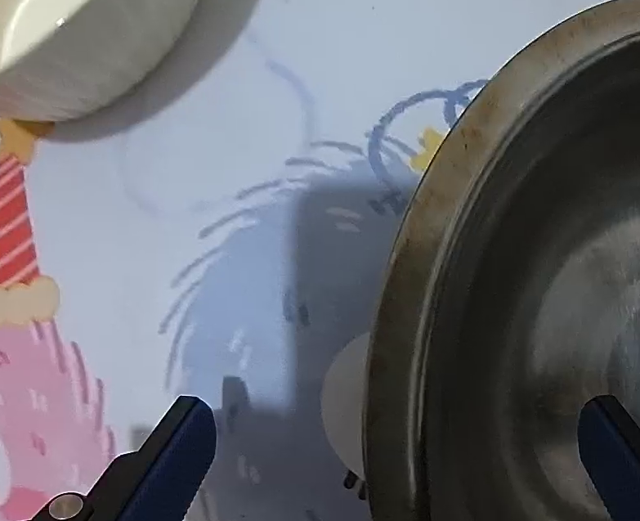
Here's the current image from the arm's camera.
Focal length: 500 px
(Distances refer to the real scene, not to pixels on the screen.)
Q1. Distance from the spot at pixel (231, 486) to the spot at pixel (628, 165)? Round it. Tell me briefly.
A1. Roughly 14 cm.

Q2. The spot at pixel (59, 314) and the spot at pixel (472, 177): distance? Round it. Tell me briefly.
A2. Close to 13 cm.

Q3. How far would I have to move to get from the spot at pixel (143, 481) to the spot at pixel (593, 150) in a straight line? Round it. Answer in a sentence.
A3. My estimate is 12 cm.

Q4. Out of the spot at pixel (628, 165) and the spot at pixel (231, 486), which is closer in? Answer in a sentence.
A4. Pretty sure it's the spot at pixel (628, 165).

Q5. i need the depth for the spot at pixel (139, 492)
Round it. Tell me briefly.
A5. 8 cm.

Q6. Relative to the camera, is the spot at pixel (593, 150) nearer than the spot at pixel (143, 481)?
A6. No.

